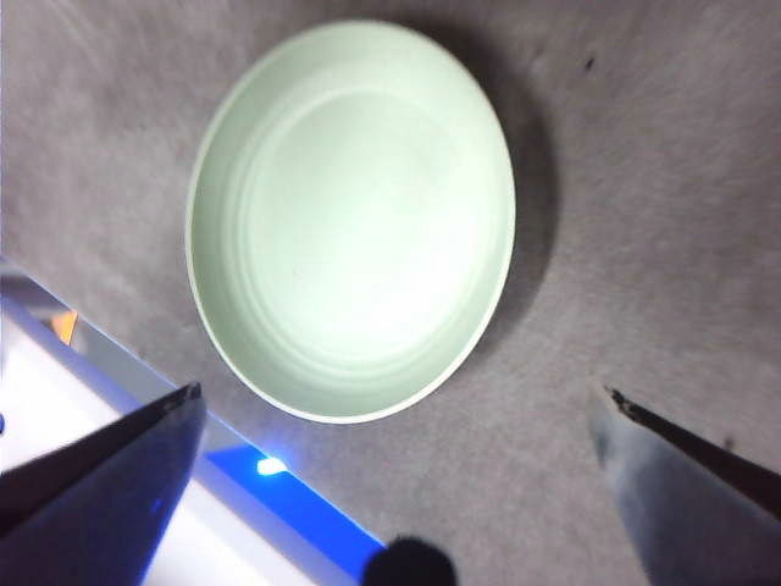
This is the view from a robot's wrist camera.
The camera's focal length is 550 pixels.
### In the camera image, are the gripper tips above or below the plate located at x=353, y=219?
Below

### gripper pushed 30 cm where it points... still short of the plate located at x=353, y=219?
No

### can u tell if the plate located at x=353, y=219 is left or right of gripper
Left

